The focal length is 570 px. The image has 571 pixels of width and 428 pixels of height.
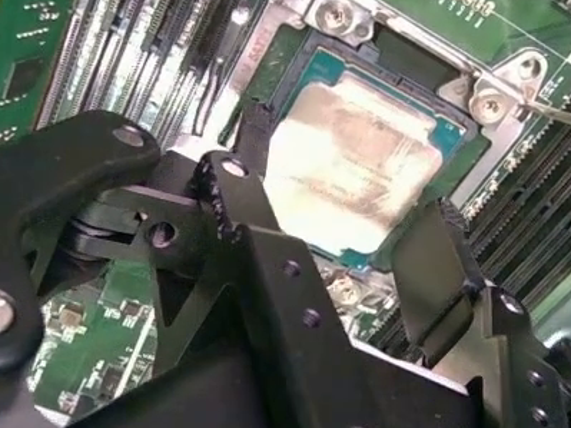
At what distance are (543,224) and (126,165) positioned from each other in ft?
0.408

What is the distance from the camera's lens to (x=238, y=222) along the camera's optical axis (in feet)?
0.317

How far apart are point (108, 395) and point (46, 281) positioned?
0.437ft

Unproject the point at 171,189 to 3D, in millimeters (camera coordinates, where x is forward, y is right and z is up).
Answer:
(108, -21, 5)

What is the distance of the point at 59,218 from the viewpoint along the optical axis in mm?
85

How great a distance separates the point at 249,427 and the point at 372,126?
0.095 meters

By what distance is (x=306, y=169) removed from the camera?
0.151 meters

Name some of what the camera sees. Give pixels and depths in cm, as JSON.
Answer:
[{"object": "cpu", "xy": [352, 159], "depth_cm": 14.9}]

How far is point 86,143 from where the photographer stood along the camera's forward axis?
3.81 inches

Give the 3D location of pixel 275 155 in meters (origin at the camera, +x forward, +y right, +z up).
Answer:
(0.149, -0.003, 0.015)

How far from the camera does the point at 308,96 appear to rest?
141 millimetres

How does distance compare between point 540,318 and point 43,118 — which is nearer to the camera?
point 43,118

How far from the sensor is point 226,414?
6.7 cm

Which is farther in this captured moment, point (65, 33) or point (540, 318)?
point (540, 318)

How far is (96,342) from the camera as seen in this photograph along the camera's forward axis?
0.198 meters

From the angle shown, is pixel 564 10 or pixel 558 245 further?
pixel 558 245

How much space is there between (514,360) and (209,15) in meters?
0.102

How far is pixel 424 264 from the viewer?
13.9 centimetres
